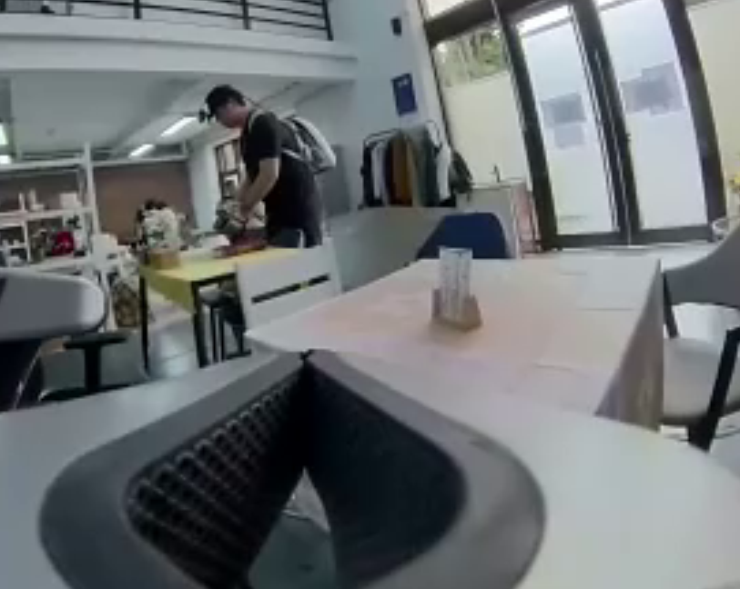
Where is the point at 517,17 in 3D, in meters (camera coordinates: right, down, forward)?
(1.597, -2.650, 3.451)

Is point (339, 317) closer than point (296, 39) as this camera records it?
Yes

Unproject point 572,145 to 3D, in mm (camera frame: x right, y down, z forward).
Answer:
(2007, -1324, 3701)

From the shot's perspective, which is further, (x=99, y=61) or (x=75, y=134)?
(x=75, y=134)

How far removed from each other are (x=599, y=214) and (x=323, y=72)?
133.10 inches

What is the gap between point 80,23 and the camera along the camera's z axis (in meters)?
2.373

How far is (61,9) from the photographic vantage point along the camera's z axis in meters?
2.588

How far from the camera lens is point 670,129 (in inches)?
120.78

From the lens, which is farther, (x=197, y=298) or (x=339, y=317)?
(x=197, y=298)

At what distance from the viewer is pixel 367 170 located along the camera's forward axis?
4483 millimetres

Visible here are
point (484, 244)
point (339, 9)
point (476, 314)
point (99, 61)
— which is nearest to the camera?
point (476, 314)

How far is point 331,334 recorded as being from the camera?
88.3 cm

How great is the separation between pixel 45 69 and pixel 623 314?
12.785 ft

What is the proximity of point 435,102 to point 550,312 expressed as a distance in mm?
4118

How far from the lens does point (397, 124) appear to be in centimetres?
450.8

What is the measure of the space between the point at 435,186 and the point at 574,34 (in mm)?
2024

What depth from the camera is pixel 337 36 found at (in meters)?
4.658

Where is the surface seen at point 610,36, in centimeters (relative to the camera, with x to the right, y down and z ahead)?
(229.0, -214.1, 303.7)

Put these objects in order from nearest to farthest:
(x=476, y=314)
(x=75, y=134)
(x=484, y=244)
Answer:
(x=476, y=314) < (x=484, y=244) < (x=75, y=134)

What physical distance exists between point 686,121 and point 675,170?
432 mm

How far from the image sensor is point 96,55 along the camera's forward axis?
8.526ft

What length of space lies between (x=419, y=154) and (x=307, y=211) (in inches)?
84.98

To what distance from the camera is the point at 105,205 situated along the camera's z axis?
21.056 feet
